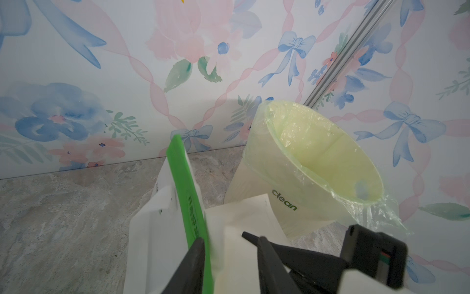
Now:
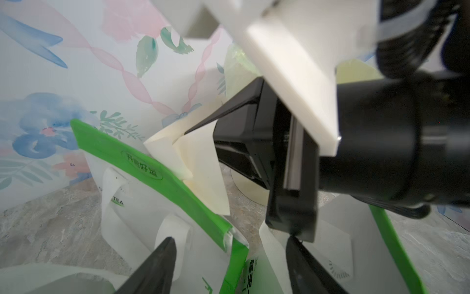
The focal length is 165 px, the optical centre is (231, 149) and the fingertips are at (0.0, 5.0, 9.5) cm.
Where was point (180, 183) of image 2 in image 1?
[208, 265]
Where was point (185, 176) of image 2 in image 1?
[220, 265]
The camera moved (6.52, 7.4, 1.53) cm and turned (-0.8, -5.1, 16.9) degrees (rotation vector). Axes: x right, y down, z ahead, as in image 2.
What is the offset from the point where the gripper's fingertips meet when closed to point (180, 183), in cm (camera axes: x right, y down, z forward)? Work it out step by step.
Match in image 1: (208, 265)
Lens distortion: small
Without the rotation = (208, 265) rotated by (0.8, 5.1, -16.9) degrees = (257, 261)
Parallax in y = 261 - 183 = 78 px
Pixels from centre = 261 - 149 = 112 px
Depth = (focal length * move down - pixels from centre * move ahead) / parallax = (165 * 7.4 - 112 * 1.53) / 78 = (1221 - 171.36) / 78 = 1049.64 / 78 = 13.5 cm
Right of the camera: about -4.2 cm
Down from the camera: about 2.6 cm
From the fingertips = (right, down, depth) - fingertips = (-4.2, 2.6, 13.5) - (0.0, 5.0, 9.5) = (-4.2, -2.4, 4.0) cm
Between the fingers? no
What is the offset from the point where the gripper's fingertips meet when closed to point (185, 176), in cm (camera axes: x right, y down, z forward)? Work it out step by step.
Match in image 1: (220, 265)
Lens distortion: small
Without the rotation = (220, 265) rotated by (0.8, 5.1, -16.9) degrees = (268, 258)
Parallax in x = 268 - 185 = 83 px
Pixels from centre = 268 - 231 = 37 px
Depth = (focal length * move right - pixels from centre * move ahead) / parallax = (165 * 6.52 - 37 * 1.53) / 83 = (1075.8 - 56.61) / 83 = 1019.19 / 83 = 12.3 cm
Right of the camera = (x - centre x) * depth / focal length = (185 - 231) * 12.3 / 165 = -3.4 cm
Down from the camera = (y - centre y) * depth / focal length = (176 - 149) * 12.3 / 165 = 2.0 cm
From the fingertips = (right, down, depth) - fingertips = (-3.4, 2.0, 12.3) - (0.0, 5.0, 9.5) = (-3.4, -3.0, 2.8) cm
Between the fingers? no
